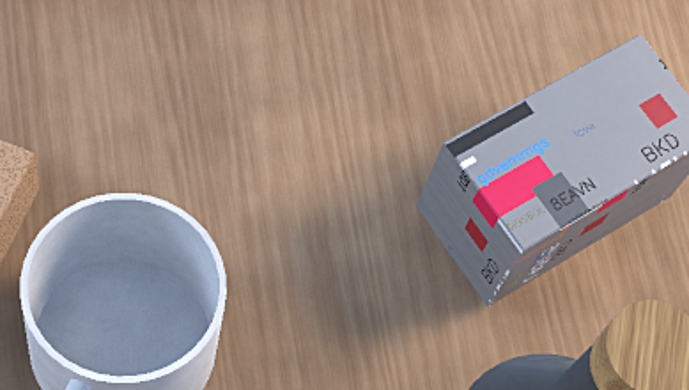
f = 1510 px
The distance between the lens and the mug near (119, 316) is 0.734 m.
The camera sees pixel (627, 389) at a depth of 0.436 m.
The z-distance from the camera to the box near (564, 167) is 0.722 m.
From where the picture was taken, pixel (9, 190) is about 0.713 m away.
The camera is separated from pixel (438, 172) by 0.741 m.
